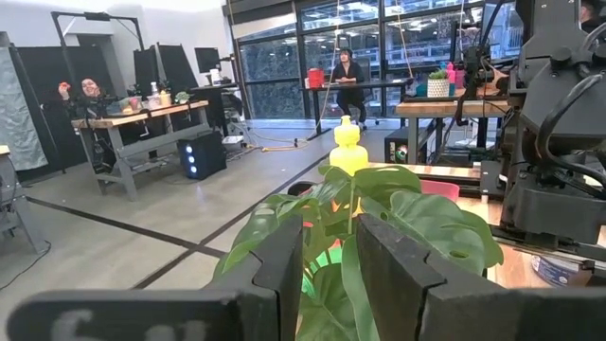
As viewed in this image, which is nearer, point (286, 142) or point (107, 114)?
point (107, 114)

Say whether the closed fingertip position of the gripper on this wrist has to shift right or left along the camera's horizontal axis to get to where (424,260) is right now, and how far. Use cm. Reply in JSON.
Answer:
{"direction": "right", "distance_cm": 1.7}

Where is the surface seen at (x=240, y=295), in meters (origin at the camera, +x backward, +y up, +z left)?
(-0.035, -0.014, 0.007)

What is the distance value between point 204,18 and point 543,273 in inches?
220.89

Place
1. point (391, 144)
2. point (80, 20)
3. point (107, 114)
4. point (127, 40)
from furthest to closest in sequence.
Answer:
point (127, 40)
point (80, 20)
point (107, 114)
point (391, 144)

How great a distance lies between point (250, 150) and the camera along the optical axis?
464.5 cm

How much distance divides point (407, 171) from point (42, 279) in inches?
105.67

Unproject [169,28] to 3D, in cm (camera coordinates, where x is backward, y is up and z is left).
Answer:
(-454.6, 216.1, 201.7)

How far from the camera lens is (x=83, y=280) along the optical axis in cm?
198.2

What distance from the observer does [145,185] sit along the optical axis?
366.0 cm

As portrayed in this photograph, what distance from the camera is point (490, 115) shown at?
160.3 centimetres

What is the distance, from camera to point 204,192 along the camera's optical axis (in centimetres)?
323.8

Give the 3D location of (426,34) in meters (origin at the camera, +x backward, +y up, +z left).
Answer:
(-4.073, 1.858, -1.626)

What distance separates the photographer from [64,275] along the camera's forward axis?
206.4 centimetres

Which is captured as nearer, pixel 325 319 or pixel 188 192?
pixel 325 319

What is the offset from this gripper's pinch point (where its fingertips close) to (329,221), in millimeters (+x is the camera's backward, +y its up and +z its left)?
(-121, -17, -9)

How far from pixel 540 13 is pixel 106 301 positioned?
18.03 inches

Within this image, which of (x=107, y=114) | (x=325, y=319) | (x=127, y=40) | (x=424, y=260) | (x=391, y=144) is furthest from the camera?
(x=127, y=40)

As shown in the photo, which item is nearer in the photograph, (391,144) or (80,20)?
(391,144)

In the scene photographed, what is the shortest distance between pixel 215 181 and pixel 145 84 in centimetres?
147.9

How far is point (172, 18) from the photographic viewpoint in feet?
14.982

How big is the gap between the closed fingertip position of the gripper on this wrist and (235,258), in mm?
102

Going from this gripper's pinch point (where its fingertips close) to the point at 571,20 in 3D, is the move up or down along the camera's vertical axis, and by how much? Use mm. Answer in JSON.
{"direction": "up", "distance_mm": 182}

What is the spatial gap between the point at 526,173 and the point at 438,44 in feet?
14.507

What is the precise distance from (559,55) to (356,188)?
0.189 m

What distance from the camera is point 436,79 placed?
1915 millimetres

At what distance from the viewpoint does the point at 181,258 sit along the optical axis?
2112 millimetres
